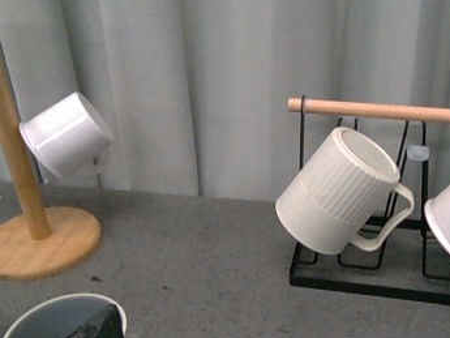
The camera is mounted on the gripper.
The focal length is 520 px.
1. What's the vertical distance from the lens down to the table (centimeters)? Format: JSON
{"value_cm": 35.2}
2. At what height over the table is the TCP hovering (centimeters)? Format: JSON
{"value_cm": 28.2}
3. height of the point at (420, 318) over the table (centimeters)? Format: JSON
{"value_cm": 0.0}
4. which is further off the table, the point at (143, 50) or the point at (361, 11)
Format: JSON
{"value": "point at (361, 11)"}
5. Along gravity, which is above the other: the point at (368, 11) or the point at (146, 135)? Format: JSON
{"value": "point at (368, 11)"}
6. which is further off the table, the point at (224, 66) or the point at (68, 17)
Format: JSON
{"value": "point at (68, 17)"}
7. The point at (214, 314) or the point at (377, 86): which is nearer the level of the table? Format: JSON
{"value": "point at (214, 314)"}
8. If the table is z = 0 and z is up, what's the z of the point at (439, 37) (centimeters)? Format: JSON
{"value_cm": 21.2}
